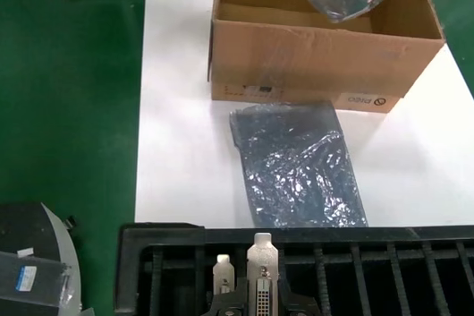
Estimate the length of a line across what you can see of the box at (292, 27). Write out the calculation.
Real span ≈ 31.3 cm
Endpoints: (212, 27), (440, 27)
Span in pixels = 440 − 212 = 228 px
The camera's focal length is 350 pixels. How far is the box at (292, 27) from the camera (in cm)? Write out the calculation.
Distance from the camera = focal length × real span ÷ span in pixels = 350 × 31.3 ÷ 228 = 48.0 cm
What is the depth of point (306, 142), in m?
0.539
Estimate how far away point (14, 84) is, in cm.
135.2
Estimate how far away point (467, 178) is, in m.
0.563
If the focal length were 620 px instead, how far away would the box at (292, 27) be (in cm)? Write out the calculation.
Distance from the camera = focal length × real span ÷ span in pixels = 620 × 31.3 ÷ 228 = 85.1 cm
